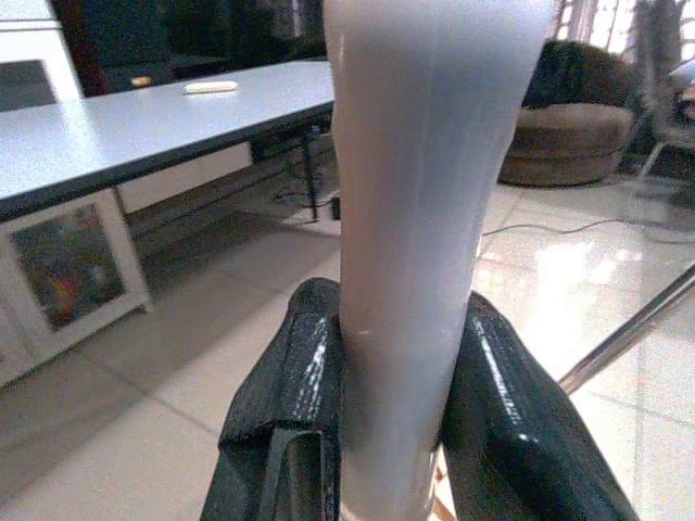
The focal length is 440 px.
Measured from the camera, the spot at pixel column 110, row 231 is 47 inches away.
When the spot at pixel column 442, row 266 and the spot at pixel column 105, row 106 are compared by camera distance, the farther is the spot at pixel column 105, row 106.
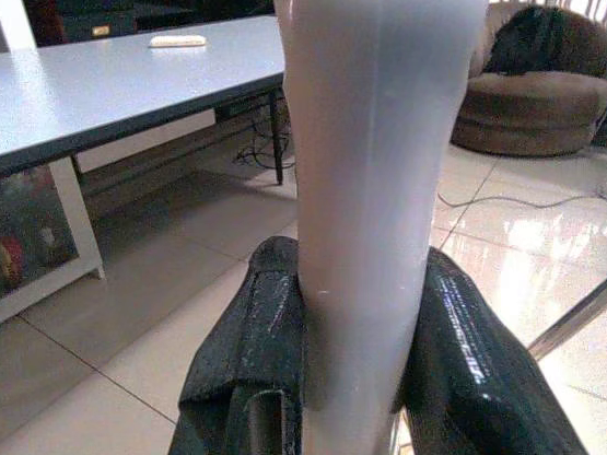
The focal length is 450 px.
Measured from the camera, the spot at pixel column 31, row 282 is 45 inches away.
When the spot at pixel column 32, row 411 and the spot at pixel column 359, row 343 are compared by camera distance, the farther is the spot at pixel column 32, row 411.
